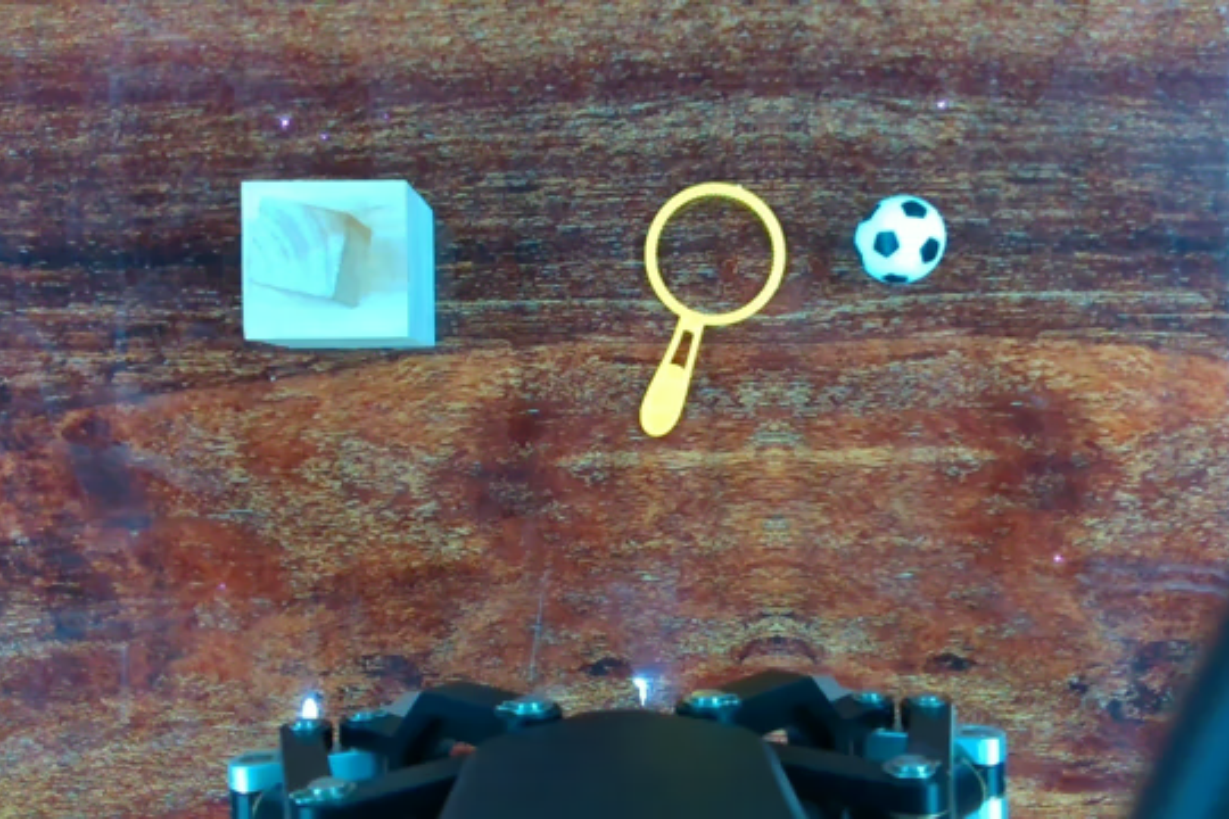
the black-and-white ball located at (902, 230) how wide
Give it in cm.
roughly 3.5 centimeters
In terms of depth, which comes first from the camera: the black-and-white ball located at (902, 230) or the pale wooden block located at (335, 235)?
Pretty sure it's the pale wooden block.
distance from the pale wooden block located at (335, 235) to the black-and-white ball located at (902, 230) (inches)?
They're about 8.3 inches apart.
